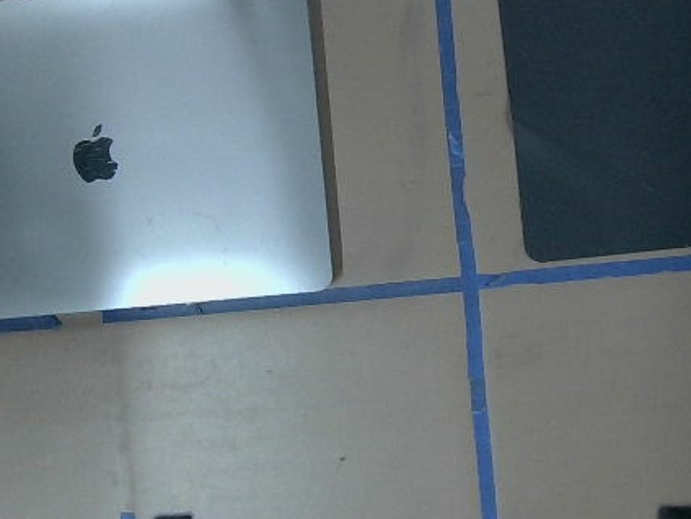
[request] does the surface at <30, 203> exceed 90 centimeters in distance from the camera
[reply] No.
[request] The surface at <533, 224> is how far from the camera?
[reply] I'd estimate 48.3 centimeters.
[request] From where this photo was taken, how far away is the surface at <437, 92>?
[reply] 48.8 centimeters, roughly.
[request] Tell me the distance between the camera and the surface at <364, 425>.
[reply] About 50.6 centimeters from the camera.
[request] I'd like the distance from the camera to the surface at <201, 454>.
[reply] It's 52.2 centimeters away.
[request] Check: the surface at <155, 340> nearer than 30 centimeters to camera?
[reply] No.
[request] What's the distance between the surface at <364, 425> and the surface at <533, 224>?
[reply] About 17.3 centimeters, straight-line.
